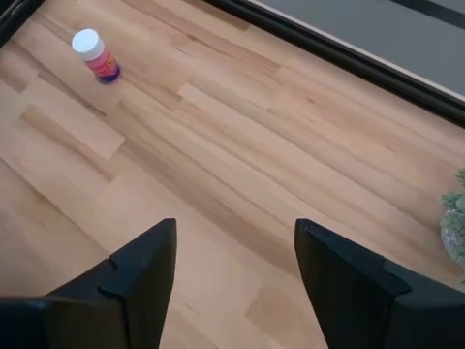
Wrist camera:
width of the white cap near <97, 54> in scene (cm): 4
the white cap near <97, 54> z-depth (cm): 43
